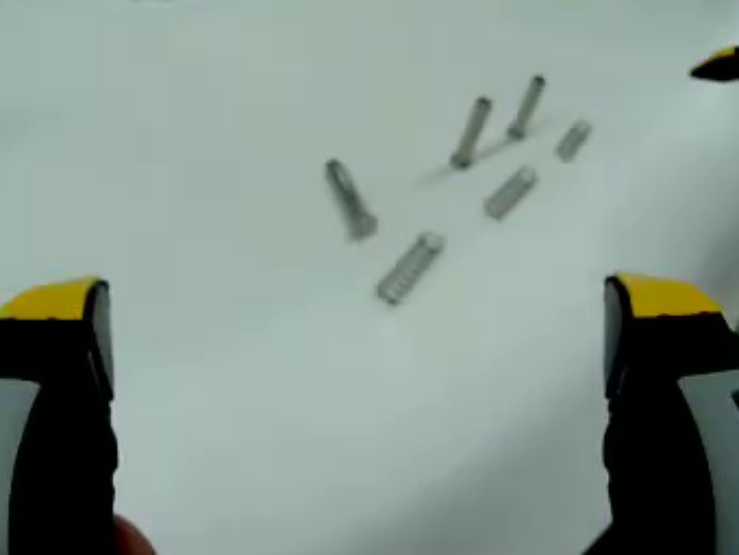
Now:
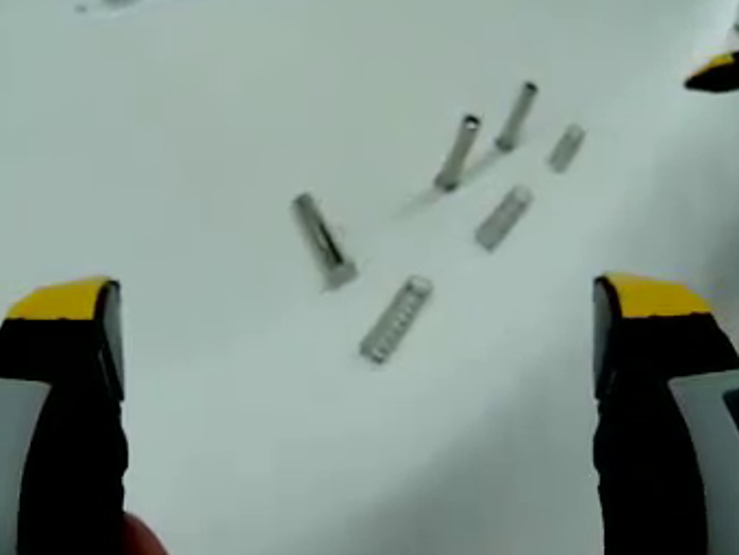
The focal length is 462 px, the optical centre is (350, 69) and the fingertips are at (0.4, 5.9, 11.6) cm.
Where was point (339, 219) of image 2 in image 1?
[364, 182]
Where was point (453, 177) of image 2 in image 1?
[466, 156]
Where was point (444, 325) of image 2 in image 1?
[453, 278]
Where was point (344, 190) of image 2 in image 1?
[368, 159]
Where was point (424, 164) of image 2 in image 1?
[442, 145]
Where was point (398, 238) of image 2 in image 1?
[415, 201]
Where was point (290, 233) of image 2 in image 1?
[318, 191]
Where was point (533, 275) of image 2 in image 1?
[539, 248]
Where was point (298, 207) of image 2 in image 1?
[327, 169]
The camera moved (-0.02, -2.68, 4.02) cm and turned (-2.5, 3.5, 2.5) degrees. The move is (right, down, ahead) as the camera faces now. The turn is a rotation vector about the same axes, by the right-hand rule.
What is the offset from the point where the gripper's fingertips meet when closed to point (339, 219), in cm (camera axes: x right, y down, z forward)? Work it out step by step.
In image 1: (364, 182)
Lens distortion: small
Corrected for the turn = (364, 182) rotated by (2.5, -3.5, -2.5) degrees = (340, 161)
Shift in y = 161 - 219 = -58 px
Pixels from centre = 161 - 69 = 92 px
Depth = (focal length * move down - pixels from centre * move ahead) / shift = (462 * (-2.68) - 92 * 4.02) / (-58) = (-1238.16 - 369.84) / (-58) = -1608 / (-58) = 27.7 cm
Right of the camera ≈ -0.7 cm
Down from the camera ≈ 9.3 cm
Offset = (right, down, depth) - fingertips = (-0.7, 9.3, 27.7) - (0.4, 5.9, 11.6) = (-1.1, 3.4, 16.1) cm
Between the fingers? no
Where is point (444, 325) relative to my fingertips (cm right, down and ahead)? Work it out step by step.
In image 1: (453, 278)
Lens distortion: too large to triangulate
Estimated depth ≈ 21.7 cm
Right of the camera ≈ 5.0 cm
Down from the camera ≈ 13.7 cm
Offset = (right, down, depth) - fingertips = (5.0, 13.7, 21.7) - (0.4, 5.9, 11.6) = (4.6, 7.8, 10.1) cm
Between the fingers? no
